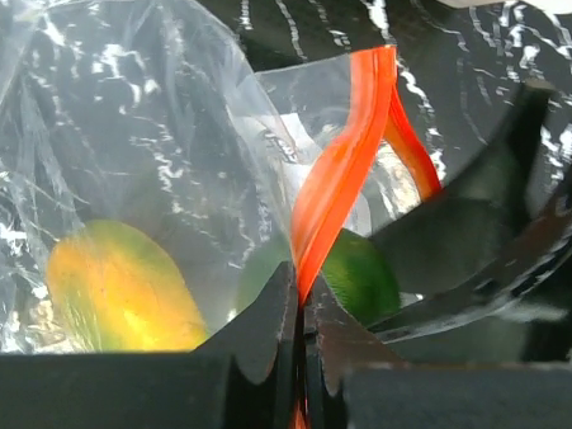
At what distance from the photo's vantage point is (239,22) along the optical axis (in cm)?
34.0

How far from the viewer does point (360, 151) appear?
0.412 ft

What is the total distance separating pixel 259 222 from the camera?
342mm

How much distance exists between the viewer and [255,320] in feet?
0.32

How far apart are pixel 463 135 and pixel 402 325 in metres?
0.28

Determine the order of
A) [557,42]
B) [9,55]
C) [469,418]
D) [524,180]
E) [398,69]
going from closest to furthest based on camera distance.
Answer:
[469,418]
[524,180]
[9,55]
[398,69]
[557,42]

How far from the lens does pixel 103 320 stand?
312 mm

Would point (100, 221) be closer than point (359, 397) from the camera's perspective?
No

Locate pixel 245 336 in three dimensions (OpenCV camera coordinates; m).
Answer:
(-0.007, 0.022, 0.088)

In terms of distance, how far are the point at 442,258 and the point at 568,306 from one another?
0.10 meters

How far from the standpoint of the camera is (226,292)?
33.8 cm

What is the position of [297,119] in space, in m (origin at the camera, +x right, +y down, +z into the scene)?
(0.008, -0.068, 0.355)

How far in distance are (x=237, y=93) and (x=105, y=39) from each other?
9.2 centimetres

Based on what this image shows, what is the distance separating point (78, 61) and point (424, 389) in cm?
34.4

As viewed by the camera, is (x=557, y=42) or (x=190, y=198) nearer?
(x=190, y=198)

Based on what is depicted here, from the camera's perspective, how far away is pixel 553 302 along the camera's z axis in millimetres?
121

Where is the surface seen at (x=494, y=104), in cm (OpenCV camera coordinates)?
(16.7, -8.8, 38.8)

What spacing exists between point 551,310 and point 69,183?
293 millimetres

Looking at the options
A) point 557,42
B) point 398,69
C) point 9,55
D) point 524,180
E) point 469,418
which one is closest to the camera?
point 469,418

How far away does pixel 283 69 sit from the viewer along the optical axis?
34.8cm

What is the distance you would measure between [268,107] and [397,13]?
0.409 feet

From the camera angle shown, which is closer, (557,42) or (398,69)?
(398,69)

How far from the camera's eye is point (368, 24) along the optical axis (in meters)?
0.36
